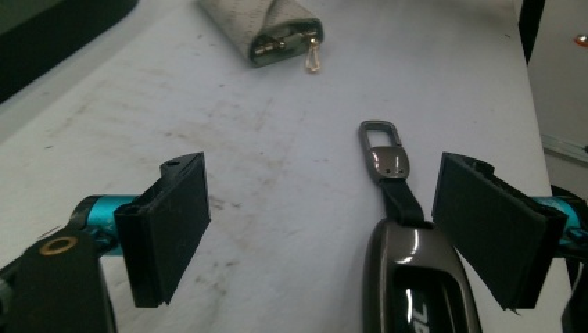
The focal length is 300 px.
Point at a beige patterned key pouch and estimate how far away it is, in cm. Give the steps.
Location: (272, 29)
Edge pixels: (221, 28), (322, 38)
Size in pixels = √((322 − 221)² + (38 − 28)²) = 101 px
True size ≈ 7.0 cm
Depth = focal length × true size ÷ size in pixels = 300 × 7.0 ÷ 101 = 20.8 cm
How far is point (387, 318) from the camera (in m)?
0.105
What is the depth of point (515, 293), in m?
0.069
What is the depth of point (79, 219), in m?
0.075
